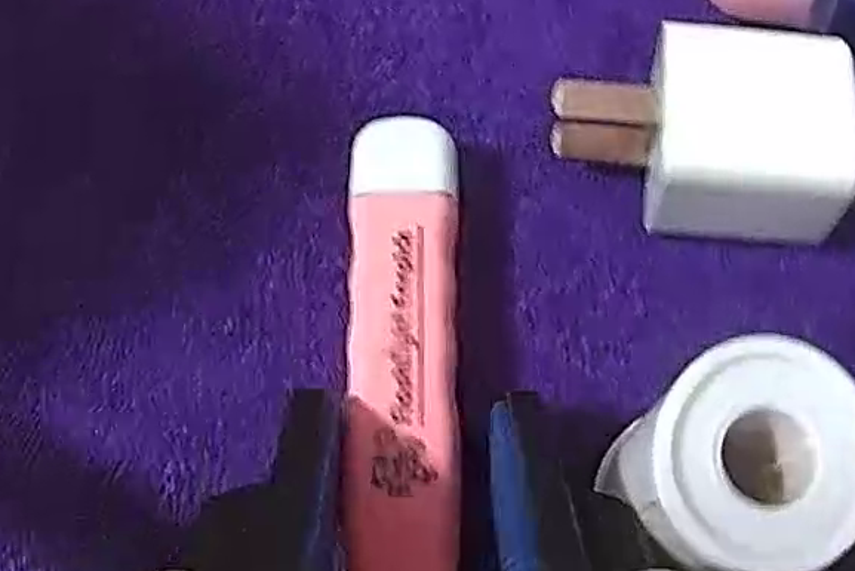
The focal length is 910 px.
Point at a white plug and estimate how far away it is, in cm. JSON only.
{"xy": [746, 138], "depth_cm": 11.7}
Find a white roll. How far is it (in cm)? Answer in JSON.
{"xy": [753, 473], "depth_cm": 9.8}
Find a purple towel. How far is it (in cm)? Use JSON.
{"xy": [28, 300], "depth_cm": 14.8}
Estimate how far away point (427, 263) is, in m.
0.130
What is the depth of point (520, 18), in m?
0.162
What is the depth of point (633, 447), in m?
0.106
